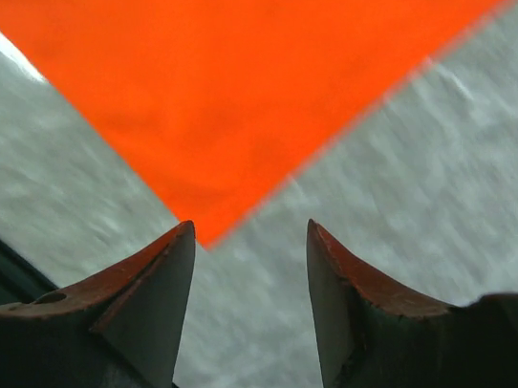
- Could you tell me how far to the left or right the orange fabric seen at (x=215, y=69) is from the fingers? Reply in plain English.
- 2.5cm left or so.
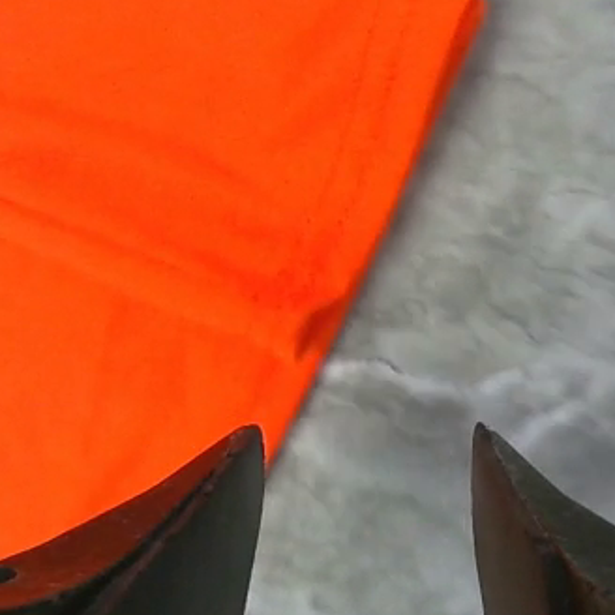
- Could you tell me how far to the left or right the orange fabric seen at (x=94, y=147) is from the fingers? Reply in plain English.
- 6.2cm left or so.
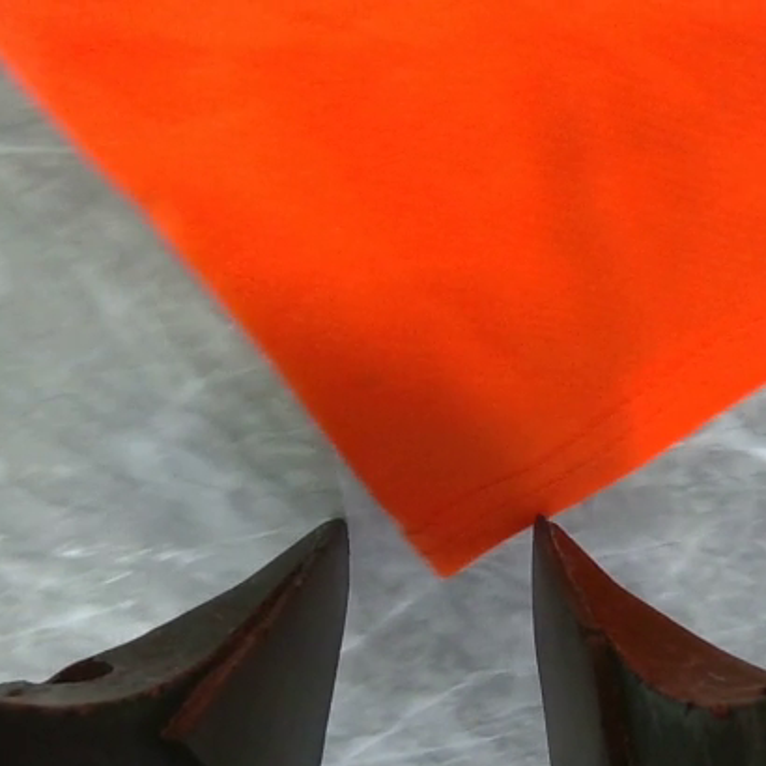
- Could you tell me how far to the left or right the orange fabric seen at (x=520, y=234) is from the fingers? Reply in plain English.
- 1.4cm right or so.
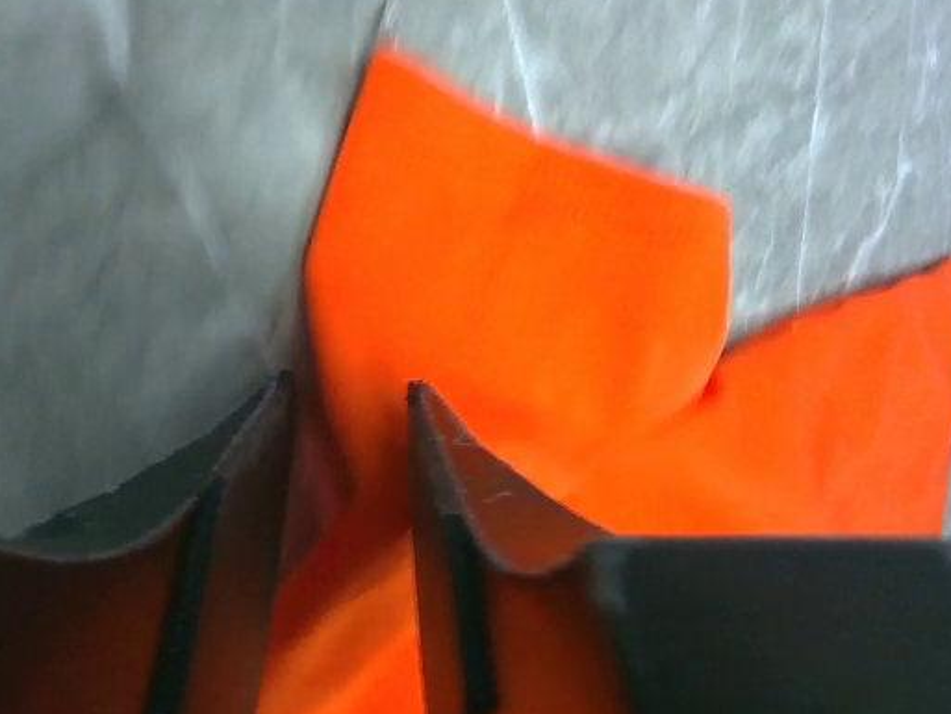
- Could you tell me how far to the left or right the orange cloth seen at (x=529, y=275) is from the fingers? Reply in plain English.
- 4.5cm right or so.
